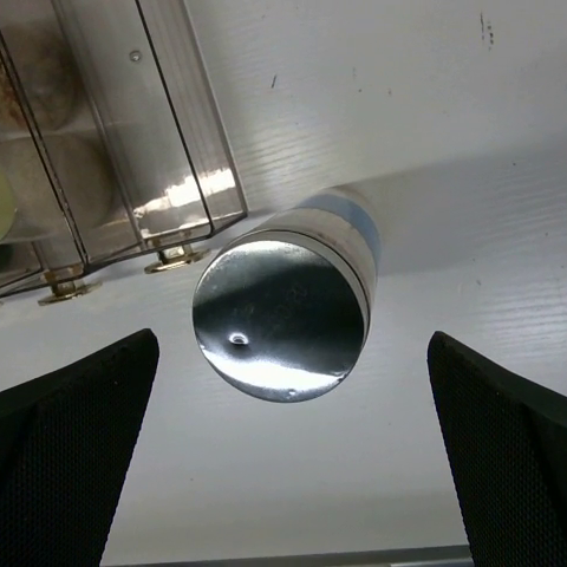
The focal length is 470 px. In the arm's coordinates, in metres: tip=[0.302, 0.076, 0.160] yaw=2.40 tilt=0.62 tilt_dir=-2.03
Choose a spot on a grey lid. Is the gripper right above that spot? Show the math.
Grey lid: pixel (281, 315)
Where the gripper would land: (292, 338)
Error right in the picture ≈ -0.003 m
Error up in the picture ≈ 0.007 m
Picture right, in the arm's axes = (cos(yaw), sin(yaw)) = (cos(2.40), sin(2.40)) = (-0.737, 0.675)
Picture up, in the arm's axes = (-sin(yaw), cos(yaw)) = (-0.675, -0.737)
Move = error right × picture right + error up × picture up = -0.003 × (-0.737, 0.675) + 0.007 × (-0.675, -0.737) = (-0.003, -0.007) m
Goal = tip + move = (0.302, 0.076) + (-0.003, -0.007) = (0.299, 0.069) m
Distance to move = √((-0.003)² + (-0.007)²) = 0.008 m
Lined up (within 0.02 m)? 0.008 < 0.02, so yes
